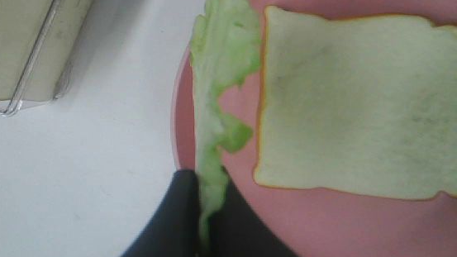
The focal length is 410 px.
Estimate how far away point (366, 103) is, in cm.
22.4
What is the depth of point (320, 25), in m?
0.236
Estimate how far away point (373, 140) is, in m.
0.224
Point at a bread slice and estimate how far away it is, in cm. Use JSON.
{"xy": [359, 120], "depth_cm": 22.5}
